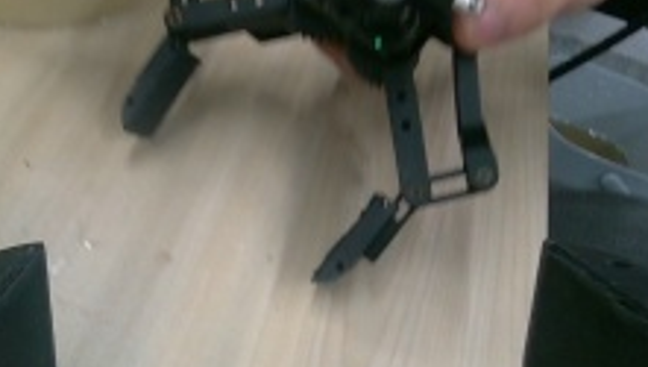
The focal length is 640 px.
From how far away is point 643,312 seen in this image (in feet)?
0.262

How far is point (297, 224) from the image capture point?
0.854 ft

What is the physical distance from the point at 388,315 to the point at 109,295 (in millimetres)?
105

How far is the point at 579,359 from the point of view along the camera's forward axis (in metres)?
0.089

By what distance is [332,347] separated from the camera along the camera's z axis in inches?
9.08

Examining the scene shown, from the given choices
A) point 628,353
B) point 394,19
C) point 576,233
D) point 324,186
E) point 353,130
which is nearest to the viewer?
point 628,353

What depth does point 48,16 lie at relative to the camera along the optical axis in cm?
28.0

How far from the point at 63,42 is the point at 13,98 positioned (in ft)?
0.135

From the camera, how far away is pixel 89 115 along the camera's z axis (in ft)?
0.856

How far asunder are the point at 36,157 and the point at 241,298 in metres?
0.099

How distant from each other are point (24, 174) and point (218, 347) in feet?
0.332

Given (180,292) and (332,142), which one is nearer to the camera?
(180,292)

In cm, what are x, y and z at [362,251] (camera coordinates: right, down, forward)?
(1.3, 2.4, 22.5)

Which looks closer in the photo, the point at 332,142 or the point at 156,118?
the point at 156,118

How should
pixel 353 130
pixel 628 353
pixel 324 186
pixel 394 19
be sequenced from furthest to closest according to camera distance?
pixel 353 130, pixel 324 186, pixel 394 19, pixel 628 353

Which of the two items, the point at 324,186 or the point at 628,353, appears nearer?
the point at 628,353

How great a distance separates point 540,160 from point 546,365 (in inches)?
9.76

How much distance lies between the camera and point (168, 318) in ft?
0.713

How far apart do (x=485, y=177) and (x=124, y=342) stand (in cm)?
13.3

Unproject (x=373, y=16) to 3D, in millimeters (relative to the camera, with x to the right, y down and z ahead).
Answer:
(16, -55, 222)

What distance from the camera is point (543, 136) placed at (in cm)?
34.0

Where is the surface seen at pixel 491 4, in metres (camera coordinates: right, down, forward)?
(0.051, -0.055, 0.213)

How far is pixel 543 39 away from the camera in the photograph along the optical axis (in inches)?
15.44
